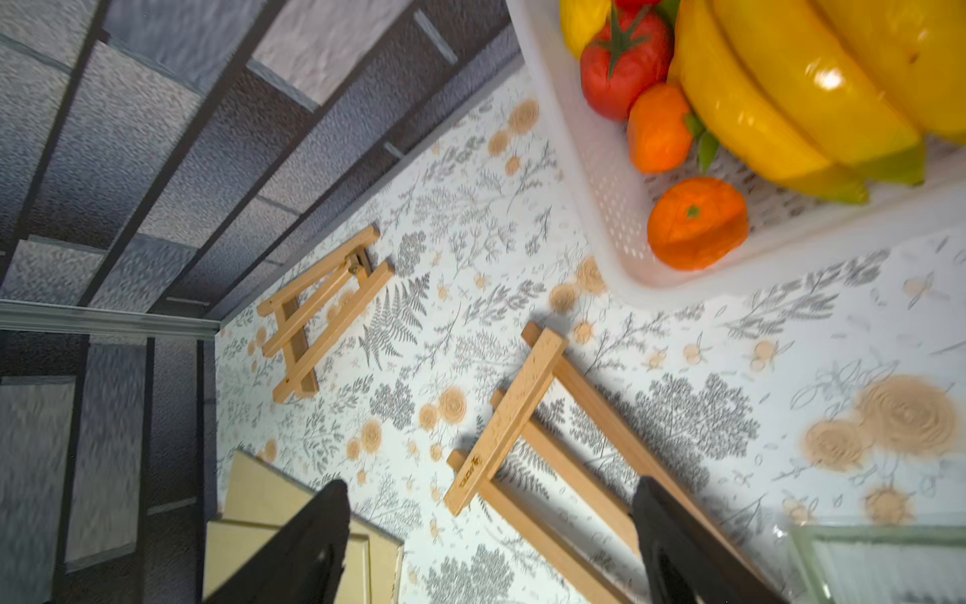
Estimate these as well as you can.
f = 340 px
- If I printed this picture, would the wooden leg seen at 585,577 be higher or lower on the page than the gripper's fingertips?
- lower
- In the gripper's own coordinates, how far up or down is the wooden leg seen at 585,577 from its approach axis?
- down 21.6 centimeters
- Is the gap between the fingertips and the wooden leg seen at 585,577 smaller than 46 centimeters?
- yes
